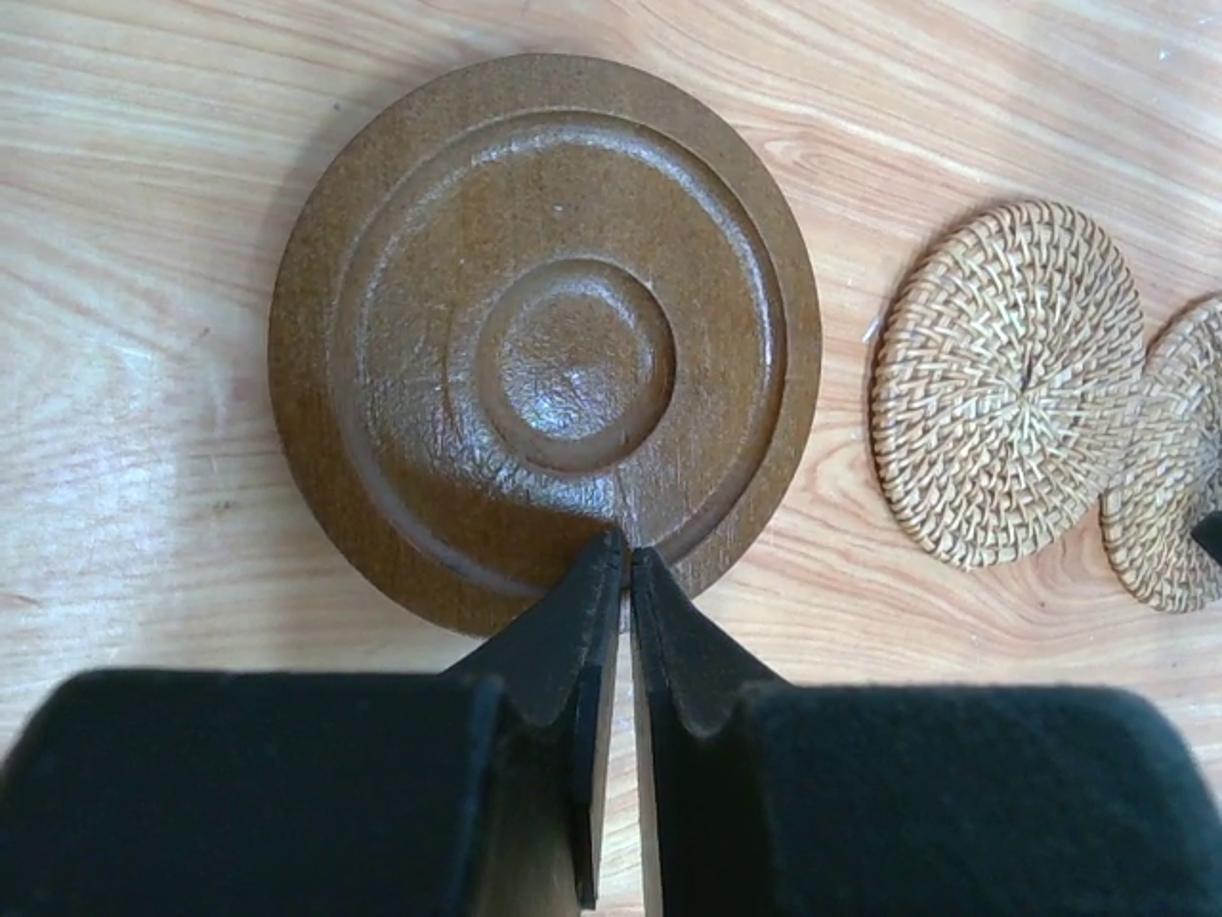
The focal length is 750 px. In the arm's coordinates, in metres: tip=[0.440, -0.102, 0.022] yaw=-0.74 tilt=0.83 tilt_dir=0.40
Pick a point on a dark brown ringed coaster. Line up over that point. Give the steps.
Dark brown ringed coaster: pixel (545, 363)
Going straight down, the gripper lands at: (597, 545)
Error right in the picture ≈ -0.015 m
Error up in the picture ≈ 0.038 m
Picture right, in the arm's axes = (cos(yaw), sin(yaw)) = (cos(-0.74), sin(-0.74)) = (0.738, -0.674)
Picture up, in the arm's axes = (-sin(yaw), cos(yaw)) = (0.674, 0.738)
Move = error right · picture right + error up · picture up = -0.015 · (0.738, -0.674) + 0.038 · (0.674, 0.738) = (0.015, 0.038) m
New position = tip + move = (0.440, -0.102) + (0.015, 0.038) = (0.455, -0.064) m
Length of the move = √(0.015² + 0.038²) = 0.041 m
Already lined up (within 0.02 m)? 0.041 ≥ 0.02, so no
